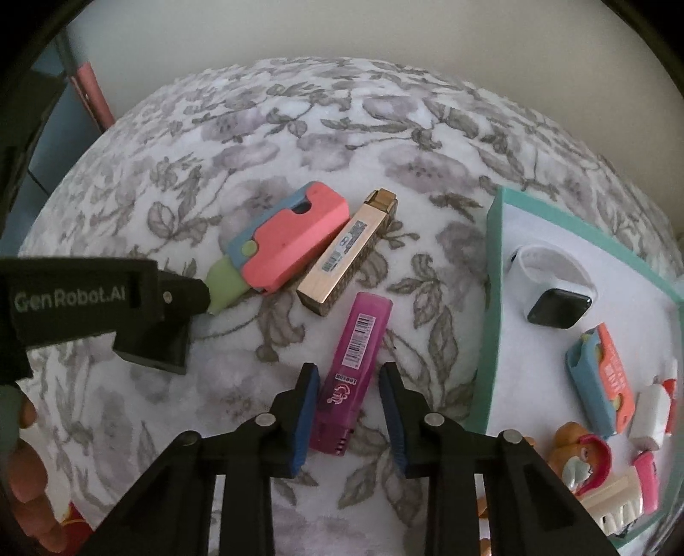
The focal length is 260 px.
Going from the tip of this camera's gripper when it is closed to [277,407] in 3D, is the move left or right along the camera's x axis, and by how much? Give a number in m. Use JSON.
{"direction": "left", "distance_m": 0.025}

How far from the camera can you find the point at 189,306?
0.115m

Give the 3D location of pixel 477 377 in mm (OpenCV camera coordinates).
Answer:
(66, 39, 118)

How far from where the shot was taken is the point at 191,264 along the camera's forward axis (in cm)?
15.5

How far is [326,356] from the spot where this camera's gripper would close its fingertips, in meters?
0.014

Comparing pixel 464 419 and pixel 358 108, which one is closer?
pixel 464 419

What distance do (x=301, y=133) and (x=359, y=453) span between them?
0.252 meters

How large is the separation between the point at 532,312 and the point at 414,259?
0.248ft

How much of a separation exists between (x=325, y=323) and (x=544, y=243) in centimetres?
14.2

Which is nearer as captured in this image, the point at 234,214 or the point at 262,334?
the point at 262,334

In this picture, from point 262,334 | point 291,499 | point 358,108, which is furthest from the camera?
point 358,108

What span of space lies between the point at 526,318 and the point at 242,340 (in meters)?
0.162

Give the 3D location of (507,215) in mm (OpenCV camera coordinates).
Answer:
(107, -57, 145)

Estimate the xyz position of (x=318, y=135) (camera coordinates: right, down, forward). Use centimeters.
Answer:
(-2.5, -14.8, 20.2)

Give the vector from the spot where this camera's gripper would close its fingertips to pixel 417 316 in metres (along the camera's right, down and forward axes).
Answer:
(0.036, -0.029, 0.007)

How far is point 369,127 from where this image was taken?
0.668ft

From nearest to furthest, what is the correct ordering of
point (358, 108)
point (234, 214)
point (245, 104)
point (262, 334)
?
point (262, 334) < point (234, 214) < point (358, 108) < point (245, 104)

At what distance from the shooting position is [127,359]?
9.4cm

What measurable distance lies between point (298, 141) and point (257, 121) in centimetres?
7.1

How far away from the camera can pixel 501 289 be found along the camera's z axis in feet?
0.347

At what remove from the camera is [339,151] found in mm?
190

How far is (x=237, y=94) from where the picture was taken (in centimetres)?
27.2

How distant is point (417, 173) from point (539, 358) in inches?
6.02

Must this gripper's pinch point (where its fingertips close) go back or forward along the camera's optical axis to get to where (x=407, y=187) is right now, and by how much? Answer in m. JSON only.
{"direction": "forward", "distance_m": 0.042}

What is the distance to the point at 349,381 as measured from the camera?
11.5 centimetres

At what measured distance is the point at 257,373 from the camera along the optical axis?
0.127 meters

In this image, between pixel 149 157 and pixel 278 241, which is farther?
pixel 149 157
